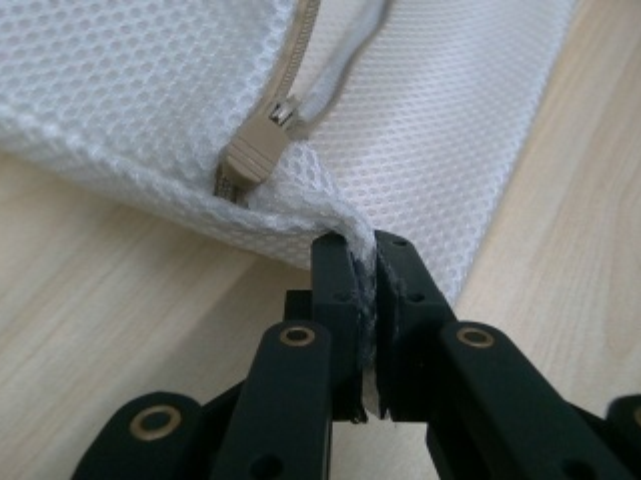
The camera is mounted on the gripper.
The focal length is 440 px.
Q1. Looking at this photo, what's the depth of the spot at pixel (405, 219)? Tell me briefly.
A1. I'd say 13 centimetres.

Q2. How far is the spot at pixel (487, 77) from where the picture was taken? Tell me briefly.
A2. 17 centimetres, roughly.

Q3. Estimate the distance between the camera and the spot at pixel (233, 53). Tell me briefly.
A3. Approximately 14 centimetres.

